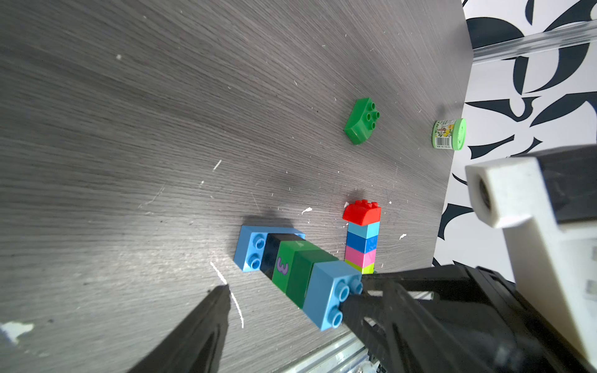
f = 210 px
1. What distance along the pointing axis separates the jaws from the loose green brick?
Roughly 19.8 cm.
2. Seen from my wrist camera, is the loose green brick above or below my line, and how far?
Estimate: 3.1 cm up.
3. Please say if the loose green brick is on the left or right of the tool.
Pretty sure it's right.
